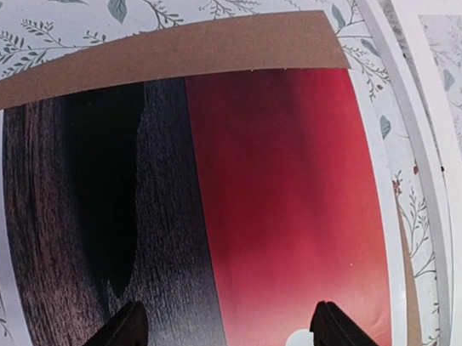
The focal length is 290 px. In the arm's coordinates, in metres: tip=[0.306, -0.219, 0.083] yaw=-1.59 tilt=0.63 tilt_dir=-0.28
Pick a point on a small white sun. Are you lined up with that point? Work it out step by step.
Small white sun: at (299, 345)
Spot straight below the gripper: (207, 275)
Error right in the image: about 0.063 m
Error up in the image: about -0.056 m
Image right, in the arm's axes = (cos(yaw), sin(yaw)) = (cos(-1.59), sin(-1.59)) = (-0.019, -1.000)
Image up, in the arm's axes = (-sin(yaw), cos(yaw)) = (1.000, -0.019)
Move = error right * image right + error up * image up = 0.063 * (-0.019, -1.000) + (-0.056) * (1.000, -0.019) = (-0.057, -0.062) m
Target = tip + move = (0.306, -0.219) + (-0.057, -0.062) = (0.249, -0.281) m
Distance to move = sqrt((-0.057)^2 + (-0.062)^2) = 0.084 m
Lined up (within 0.02 m)? 0.084 >= 0.02, so no
